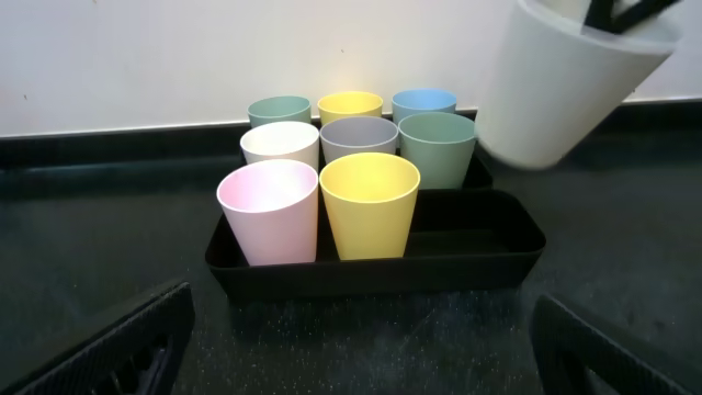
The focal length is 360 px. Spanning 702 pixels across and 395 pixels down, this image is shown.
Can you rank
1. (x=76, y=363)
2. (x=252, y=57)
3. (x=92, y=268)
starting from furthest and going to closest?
(x=252, y=57), (x=92, y=268), (x=76, y=363)

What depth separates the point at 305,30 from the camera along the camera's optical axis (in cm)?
46.3

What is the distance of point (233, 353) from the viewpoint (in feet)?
0.841

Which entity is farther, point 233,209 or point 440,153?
point 440,153

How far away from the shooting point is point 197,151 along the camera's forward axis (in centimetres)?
54.0

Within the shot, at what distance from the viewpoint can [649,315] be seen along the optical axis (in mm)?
265

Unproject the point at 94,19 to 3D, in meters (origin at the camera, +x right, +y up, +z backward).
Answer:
(-0.320, 0.231, -0.453)

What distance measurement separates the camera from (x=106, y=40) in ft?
1.530

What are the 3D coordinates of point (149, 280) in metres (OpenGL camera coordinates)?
(-0.179, -0.076, -0.327)

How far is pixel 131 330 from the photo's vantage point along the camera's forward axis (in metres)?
0.072

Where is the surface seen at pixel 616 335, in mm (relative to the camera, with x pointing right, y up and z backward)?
(57, -28, -73)

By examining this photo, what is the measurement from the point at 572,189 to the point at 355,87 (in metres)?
0.303

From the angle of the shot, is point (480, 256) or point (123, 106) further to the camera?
point (123, 106)

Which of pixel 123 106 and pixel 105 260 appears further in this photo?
pixel 123 106

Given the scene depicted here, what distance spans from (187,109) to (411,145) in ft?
1.152

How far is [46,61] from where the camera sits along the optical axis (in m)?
0.479

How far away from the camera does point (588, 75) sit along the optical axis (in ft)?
0.522

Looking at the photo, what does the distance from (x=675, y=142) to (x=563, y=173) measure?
22.2cm

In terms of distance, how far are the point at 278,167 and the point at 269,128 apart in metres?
0.094

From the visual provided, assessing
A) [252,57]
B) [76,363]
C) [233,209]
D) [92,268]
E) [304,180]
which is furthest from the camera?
[252,57]

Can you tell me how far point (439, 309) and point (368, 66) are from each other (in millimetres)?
343

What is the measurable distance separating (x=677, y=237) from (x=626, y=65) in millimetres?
280

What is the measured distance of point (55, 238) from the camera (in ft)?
1.277
